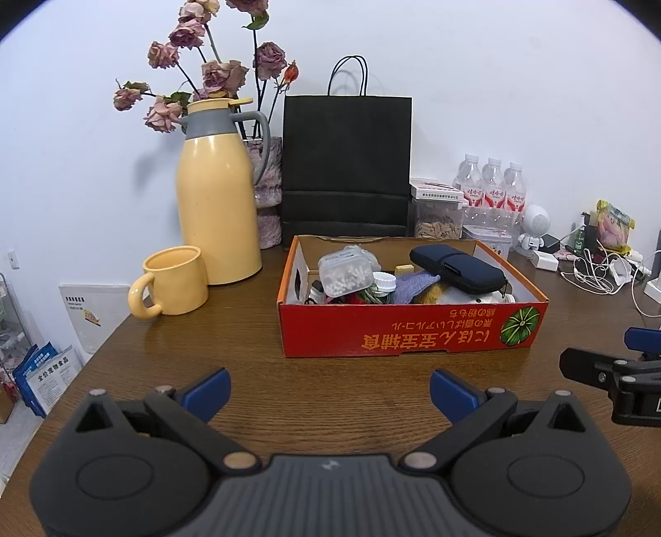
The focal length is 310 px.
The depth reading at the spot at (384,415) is 268 mm.
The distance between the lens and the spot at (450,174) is 650 mm.
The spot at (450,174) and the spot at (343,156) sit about 278 mm from each other.
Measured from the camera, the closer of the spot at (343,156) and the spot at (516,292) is the spot at (516,292).
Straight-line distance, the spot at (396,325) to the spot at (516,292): 211 mm.
